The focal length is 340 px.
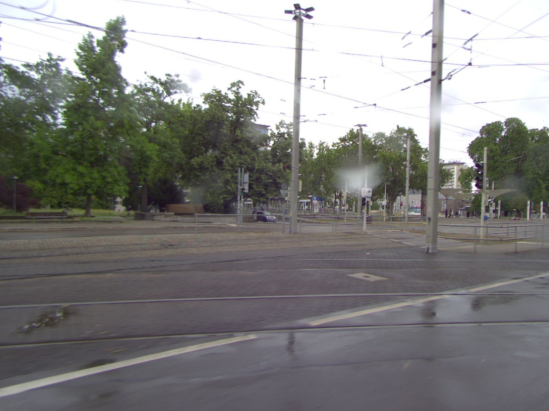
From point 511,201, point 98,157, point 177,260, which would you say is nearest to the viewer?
point 177,260

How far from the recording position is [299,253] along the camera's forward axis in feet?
34.7

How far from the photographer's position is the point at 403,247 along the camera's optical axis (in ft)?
40.0

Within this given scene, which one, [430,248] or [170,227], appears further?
[170,227]

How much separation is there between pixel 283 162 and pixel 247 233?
68.1 feet

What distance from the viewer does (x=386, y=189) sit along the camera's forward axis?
56917 millimetres

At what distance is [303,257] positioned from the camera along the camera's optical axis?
974 cm

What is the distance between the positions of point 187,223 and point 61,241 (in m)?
10.5

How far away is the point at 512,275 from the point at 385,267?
2.69 m

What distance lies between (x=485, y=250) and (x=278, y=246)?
7121mm

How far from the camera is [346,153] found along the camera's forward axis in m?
60.9

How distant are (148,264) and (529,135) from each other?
92421mm

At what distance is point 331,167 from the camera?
5857 cm

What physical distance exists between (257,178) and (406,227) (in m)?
15.5

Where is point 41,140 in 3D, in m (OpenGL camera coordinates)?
(-15.10, 4.07, -22.92)

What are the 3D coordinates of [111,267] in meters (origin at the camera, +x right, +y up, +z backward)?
(-3.78, -1.40, -8.12)

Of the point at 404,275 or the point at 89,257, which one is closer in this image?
the point at 404,275

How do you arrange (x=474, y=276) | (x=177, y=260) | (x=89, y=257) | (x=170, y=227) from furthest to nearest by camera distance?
(x=170, y=227) > (x=89, y=257) > (x=177, y=260) > (x=474, y=276)

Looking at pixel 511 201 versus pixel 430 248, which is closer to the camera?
pixel 430 248

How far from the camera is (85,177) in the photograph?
74.6 feet

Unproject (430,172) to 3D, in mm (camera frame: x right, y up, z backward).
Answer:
(5256, 1059, -11213)

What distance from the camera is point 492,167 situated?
247ft

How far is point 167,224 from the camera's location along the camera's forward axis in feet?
72.7
